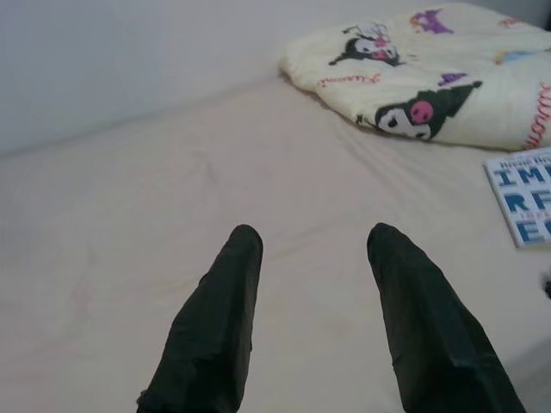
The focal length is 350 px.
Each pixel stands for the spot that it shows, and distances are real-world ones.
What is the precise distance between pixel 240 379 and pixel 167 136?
83.6 centimetres

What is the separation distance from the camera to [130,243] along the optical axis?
1.957 feet

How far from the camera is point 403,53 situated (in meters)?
0.933

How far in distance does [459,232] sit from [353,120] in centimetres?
33.4

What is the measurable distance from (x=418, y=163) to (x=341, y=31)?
0.517m

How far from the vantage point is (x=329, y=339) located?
0.431 meters

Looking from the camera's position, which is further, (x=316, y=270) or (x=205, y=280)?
(x=316, y=270)

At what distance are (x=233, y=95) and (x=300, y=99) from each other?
0.191 metres

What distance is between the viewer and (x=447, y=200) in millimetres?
575

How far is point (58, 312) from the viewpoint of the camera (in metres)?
0.511

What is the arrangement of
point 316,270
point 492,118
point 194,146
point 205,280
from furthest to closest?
point 194,146 > point 492,118 > point 316,270 > point 205,280

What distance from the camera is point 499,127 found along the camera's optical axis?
617mm

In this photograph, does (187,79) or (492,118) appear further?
(187,79)

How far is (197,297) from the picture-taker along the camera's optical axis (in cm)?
7.1

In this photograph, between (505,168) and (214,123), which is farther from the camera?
(214,123)

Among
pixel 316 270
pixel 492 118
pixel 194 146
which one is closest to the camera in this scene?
pixel 316 270

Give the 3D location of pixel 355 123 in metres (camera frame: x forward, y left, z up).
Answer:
(0.774, -0.169, 0.181)

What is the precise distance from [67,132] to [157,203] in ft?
1.315

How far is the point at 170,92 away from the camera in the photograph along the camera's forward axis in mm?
912

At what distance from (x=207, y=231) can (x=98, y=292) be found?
18.7 centimetres

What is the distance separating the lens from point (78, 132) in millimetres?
885

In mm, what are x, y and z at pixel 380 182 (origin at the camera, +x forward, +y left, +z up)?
(627, -181, 42)

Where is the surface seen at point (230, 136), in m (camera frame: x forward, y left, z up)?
(0.808, 0.108, 0.160)
